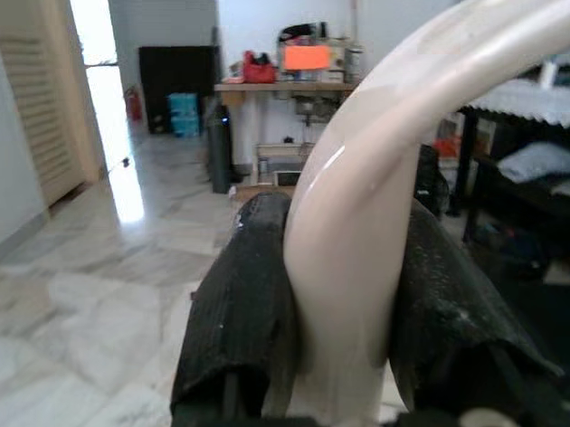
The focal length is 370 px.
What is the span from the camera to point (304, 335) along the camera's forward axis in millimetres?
67

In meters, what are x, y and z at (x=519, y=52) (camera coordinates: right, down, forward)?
(0.050, -0.034, 0.077)

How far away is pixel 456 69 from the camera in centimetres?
8.2

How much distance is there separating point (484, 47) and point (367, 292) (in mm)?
59

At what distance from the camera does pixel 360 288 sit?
0.205 feet

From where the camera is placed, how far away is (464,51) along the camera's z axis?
0.08 metres

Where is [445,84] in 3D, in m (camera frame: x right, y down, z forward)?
(0.037, -0.030, 0.084)

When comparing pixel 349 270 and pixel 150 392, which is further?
pixel 150 392

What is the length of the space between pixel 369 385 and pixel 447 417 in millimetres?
34

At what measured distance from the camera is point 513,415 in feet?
0.28

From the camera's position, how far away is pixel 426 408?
0.09 metres

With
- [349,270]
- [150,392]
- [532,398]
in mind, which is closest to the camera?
[349,270]

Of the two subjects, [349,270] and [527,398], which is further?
[527,398]

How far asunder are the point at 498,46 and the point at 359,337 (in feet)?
0.22

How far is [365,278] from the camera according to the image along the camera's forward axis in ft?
0.20

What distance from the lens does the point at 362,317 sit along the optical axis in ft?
0.21
